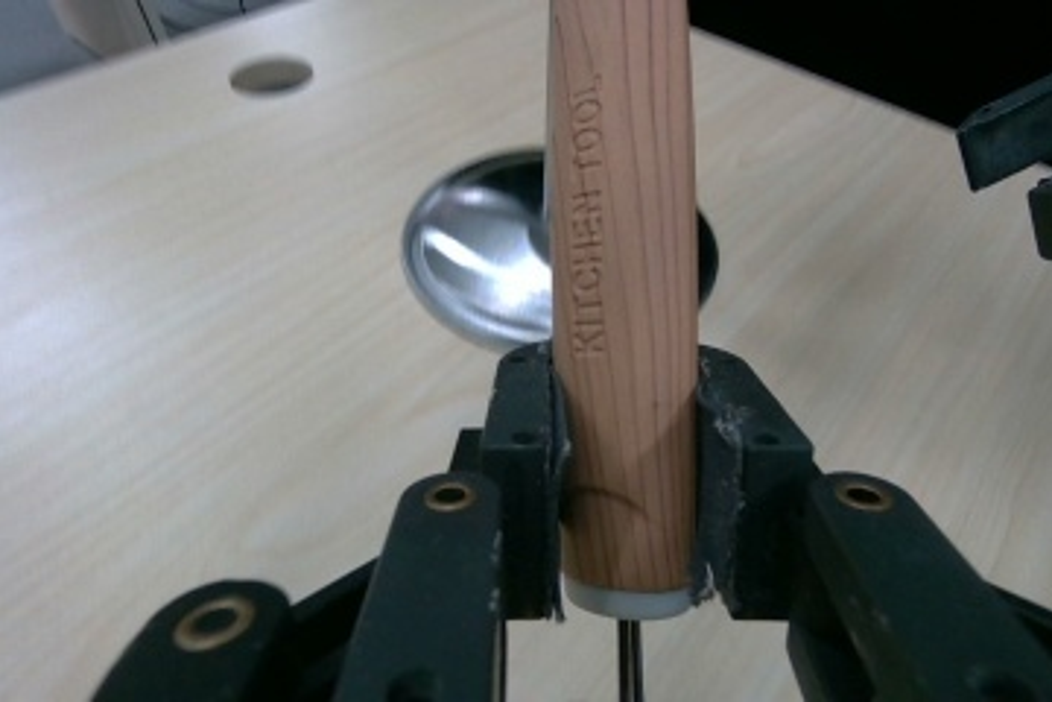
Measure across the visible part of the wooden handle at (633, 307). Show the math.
Actual size ≈ 2.0 cm
Opposite edges: (553, 310), (696, 306)
Apparent size = sqrt((696 - 553)^2 + (310 - 306)^2) = 143 px
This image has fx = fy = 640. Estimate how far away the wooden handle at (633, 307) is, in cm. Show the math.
Depth = focal length * actual size / apparent size = 640 * 2.0 / 143 = 9.0 cm
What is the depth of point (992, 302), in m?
0.30
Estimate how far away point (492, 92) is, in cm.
38.9
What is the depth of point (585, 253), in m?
0.09
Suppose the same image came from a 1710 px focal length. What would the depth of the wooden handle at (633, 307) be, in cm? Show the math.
Depth = focal length * actual size / apparent size = 1710 * 2.0 / 143 = 23.9 cm
